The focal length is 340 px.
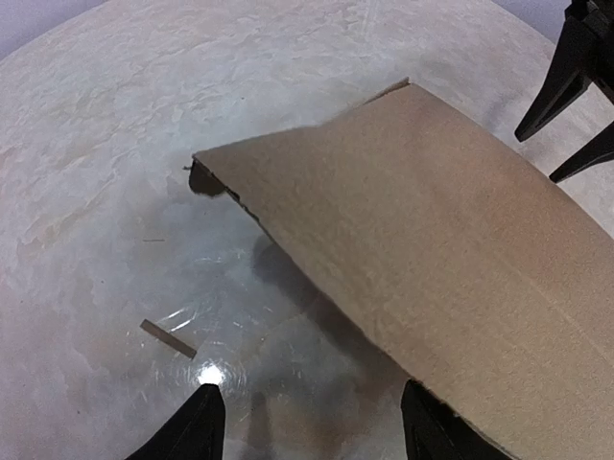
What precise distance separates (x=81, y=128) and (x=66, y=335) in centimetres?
15.1

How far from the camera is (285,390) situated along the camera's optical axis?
139 millimetres

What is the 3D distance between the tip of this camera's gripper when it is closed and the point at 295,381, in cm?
5.0

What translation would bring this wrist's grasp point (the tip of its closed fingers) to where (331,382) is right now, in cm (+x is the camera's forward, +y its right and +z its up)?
(4.7, 0.9, -1.7)

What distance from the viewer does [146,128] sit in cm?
20.5

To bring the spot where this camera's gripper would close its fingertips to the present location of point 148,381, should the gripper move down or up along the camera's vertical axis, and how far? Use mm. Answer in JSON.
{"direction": "down", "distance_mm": 19}

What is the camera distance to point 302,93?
0.750 ft

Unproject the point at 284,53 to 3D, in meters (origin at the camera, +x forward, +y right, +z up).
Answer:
(0.253, -0.019, 0.146)

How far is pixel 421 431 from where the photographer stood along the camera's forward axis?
76 mm

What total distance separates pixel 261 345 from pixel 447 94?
0.764ft

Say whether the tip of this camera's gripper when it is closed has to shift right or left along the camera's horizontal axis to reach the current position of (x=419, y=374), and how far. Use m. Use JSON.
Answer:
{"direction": "right", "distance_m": 0.033}

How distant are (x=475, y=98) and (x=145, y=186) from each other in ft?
0.854

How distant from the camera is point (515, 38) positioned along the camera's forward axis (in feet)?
1.078

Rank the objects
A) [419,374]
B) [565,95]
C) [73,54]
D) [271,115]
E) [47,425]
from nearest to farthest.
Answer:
[419,374]
[47,425]
[565,95]
[271,115]
[73,54]

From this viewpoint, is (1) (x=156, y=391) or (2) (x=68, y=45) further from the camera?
(2) (x=68, y=45)

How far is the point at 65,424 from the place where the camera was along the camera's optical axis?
11.7 centimetres

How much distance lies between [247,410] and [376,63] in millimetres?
263

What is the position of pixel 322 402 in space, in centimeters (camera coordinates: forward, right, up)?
(13.7, 0.7, -7.6)

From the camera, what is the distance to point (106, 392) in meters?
0.128

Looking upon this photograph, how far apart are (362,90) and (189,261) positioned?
17.1cm

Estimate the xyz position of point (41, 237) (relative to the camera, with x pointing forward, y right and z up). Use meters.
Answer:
(0.162, -0.162, -0.004)

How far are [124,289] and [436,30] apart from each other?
1.209 ft

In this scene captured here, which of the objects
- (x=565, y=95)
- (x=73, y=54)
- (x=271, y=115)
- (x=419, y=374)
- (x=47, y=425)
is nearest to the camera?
(x=419, y=374)

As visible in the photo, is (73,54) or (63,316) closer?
(63,316)

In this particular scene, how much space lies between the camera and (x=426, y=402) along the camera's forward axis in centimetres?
7.7

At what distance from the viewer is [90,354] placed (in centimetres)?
13.6

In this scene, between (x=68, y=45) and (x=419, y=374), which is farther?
(x=68, y=45)
